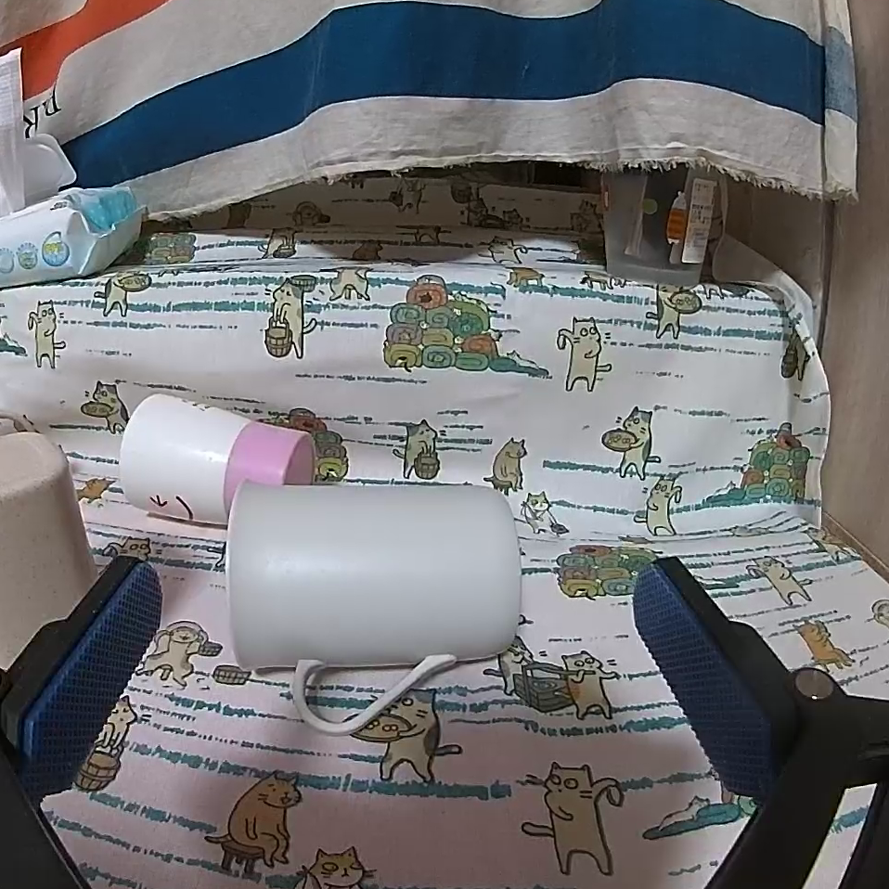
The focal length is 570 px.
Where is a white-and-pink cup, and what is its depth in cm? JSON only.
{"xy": [214, 457], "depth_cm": 31.5}
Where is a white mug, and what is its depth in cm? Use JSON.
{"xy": [377, 577], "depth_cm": 20.1}
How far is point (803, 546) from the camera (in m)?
0.308
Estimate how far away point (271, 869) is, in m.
0.132
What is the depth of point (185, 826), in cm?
14.4
